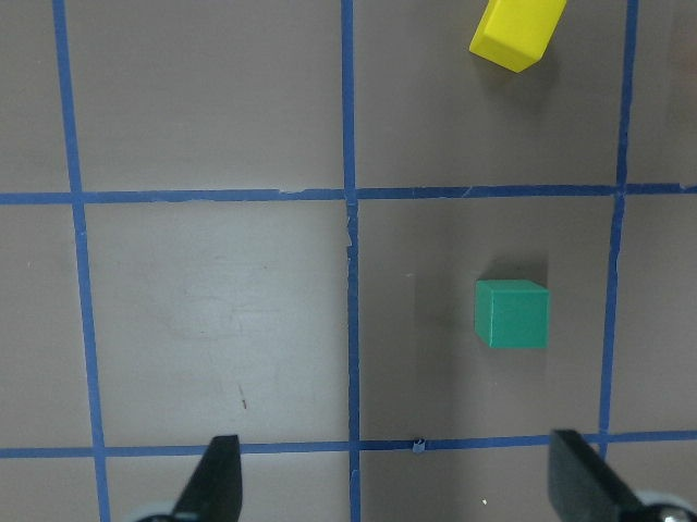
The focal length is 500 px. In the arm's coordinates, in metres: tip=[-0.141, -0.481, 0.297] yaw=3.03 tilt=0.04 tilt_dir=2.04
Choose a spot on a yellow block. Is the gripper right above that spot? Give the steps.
Yellow block: pixel (516, 27)
Going straight down, the gripper lands at: (357, 279)
Error right in the image ≈ 0.118 m
Error up in the image ≈ 0.201 m
Image right, in the arm's axes = (cos(yaw), sin(yaw)) = (cos(3.03), sin(3.03)) = (-0.994, 0.111)
Image up, in the arm's axes = (-sin(yaw), cos(yaw)) = (-0.111, -0.994)
Move = error right × image right + error up × image up = 0.118 × (-0.994, 0.111) + 0.201 × (-0.111, -0.994) = (-0.140, -0.187) m
New position = tip + move = (-0.141, -0.481) + (-0.140, -0.187) = (-0.281, -0.668) m
Length of the move = √((-0.140)² + (-0.187)²) = 0.234 m
Lined up (within 0.02 m)? 0.234 ≥ 0.02, so no
